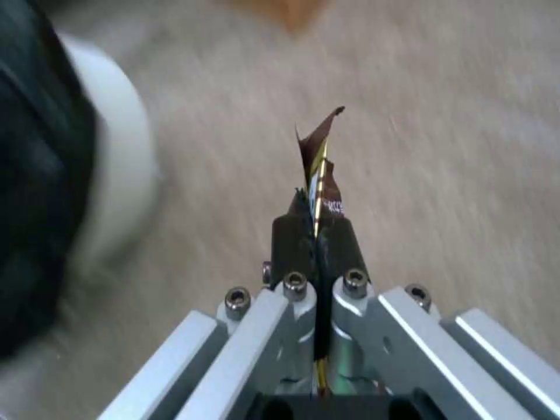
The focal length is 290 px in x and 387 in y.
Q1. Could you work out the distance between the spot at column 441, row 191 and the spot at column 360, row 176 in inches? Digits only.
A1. 4.5

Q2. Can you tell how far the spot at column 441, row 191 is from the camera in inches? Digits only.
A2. 16.2

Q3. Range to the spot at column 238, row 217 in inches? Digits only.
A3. 16.5

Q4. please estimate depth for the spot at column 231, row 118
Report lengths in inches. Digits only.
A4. 20.4

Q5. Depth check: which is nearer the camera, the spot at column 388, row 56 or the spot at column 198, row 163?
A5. spot at column 198, row 163

